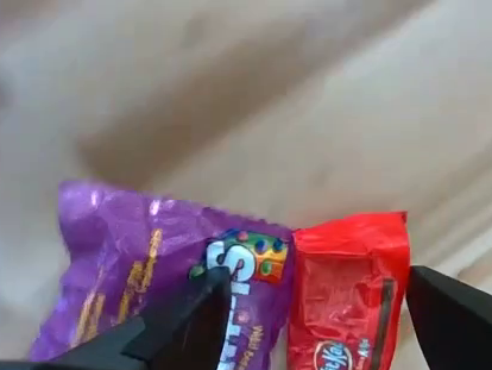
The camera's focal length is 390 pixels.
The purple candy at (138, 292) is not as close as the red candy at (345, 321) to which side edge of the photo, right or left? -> right
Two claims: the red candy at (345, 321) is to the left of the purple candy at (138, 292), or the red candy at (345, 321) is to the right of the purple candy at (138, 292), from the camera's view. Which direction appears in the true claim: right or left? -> right
